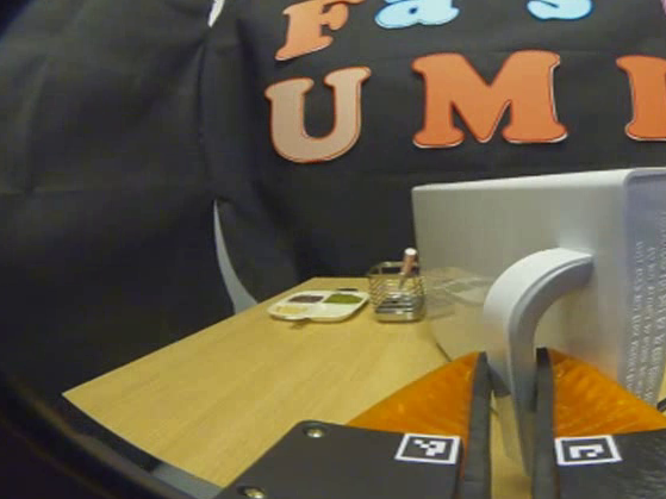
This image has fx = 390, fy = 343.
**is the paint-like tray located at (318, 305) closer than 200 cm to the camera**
Yes

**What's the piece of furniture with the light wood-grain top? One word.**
Table

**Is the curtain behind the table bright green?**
No, it's black

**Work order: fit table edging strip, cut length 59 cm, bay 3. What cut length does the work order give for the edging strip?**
59 cm

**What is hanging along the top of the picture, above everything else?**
Colorful cutout letters

